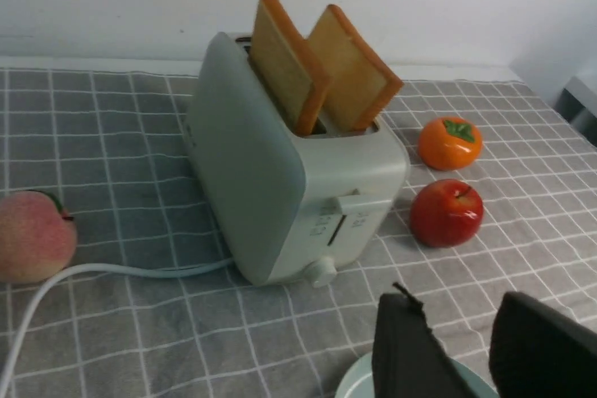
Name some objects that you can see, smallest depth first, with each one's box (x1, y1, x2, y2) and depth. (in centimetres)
1. bread slice: [307, 5, 403, 131]; 43.1 cm
2. red apple: [410, 179, 484, 247]; 56.9 cm
3. orange tomato: [418, 117, 482, 171]; 68.6 cm

